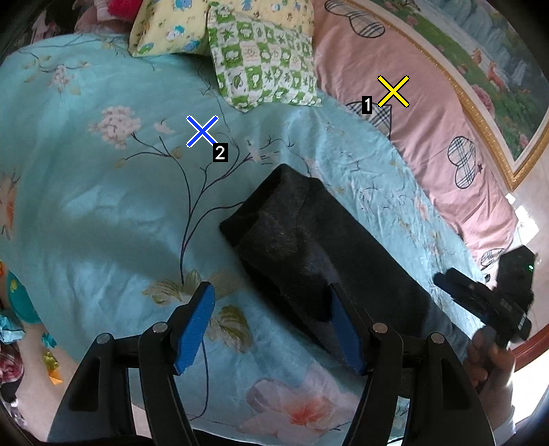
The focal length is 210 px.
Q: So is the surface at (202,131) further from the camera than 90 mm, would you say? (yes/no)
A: Yes.
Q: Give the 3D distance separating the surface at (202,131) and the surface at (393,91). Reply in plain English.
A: Roughly 600 mm in a straight line.
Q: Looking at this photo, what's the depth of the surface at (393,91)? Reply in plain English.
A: 460 mm.
